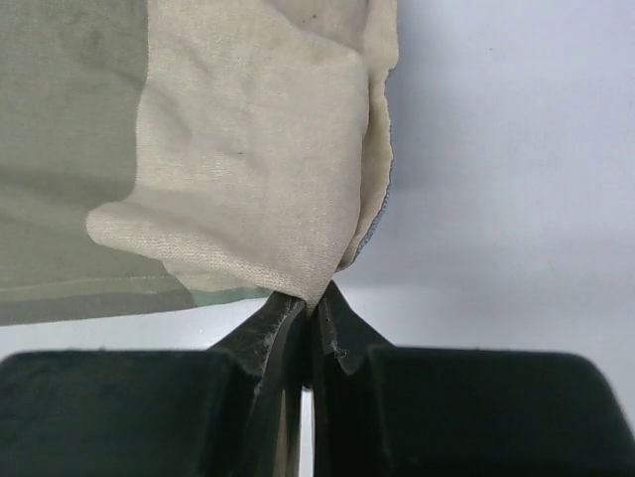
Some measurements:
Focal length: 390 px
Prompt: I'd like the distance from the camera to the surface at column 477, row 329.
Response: 32.2 centimetres

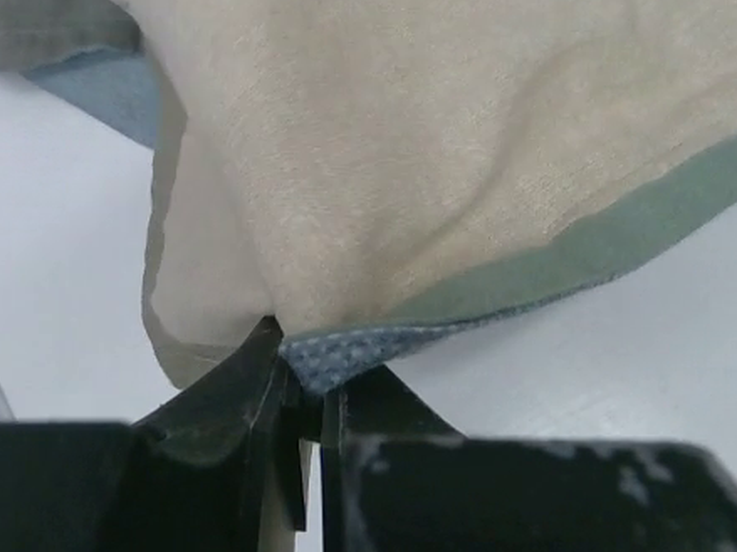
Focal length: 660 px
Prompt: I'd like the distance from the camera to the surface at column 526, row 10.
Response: 29.9 centimetres

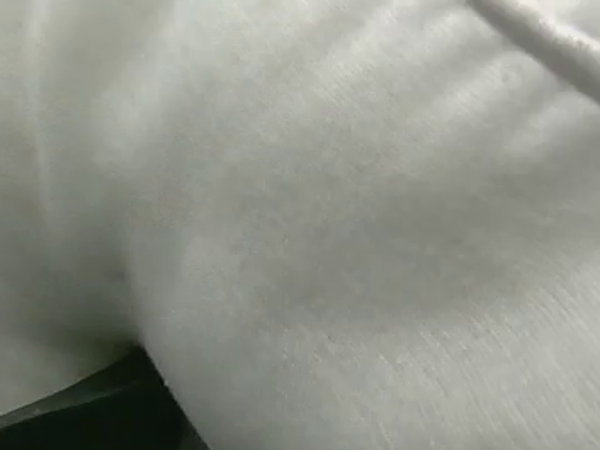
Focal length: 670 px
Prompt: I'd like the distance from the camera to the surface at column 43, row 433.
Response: 9.2 centimetres

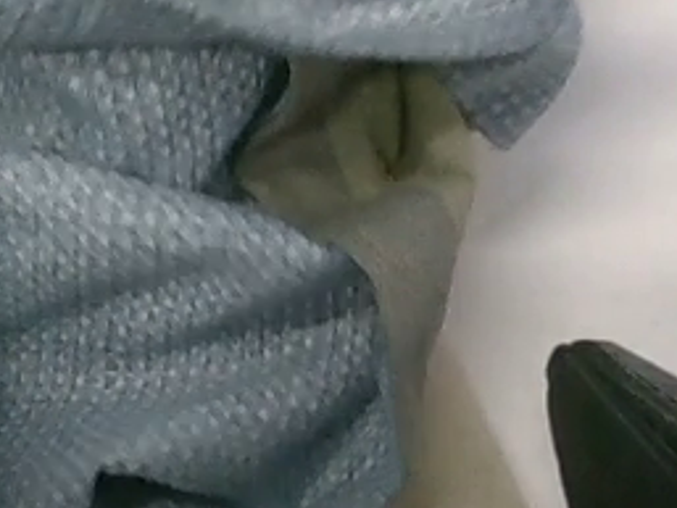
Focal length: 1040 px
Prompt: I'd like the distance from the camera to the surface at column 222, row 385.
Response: 13.5 centimetres

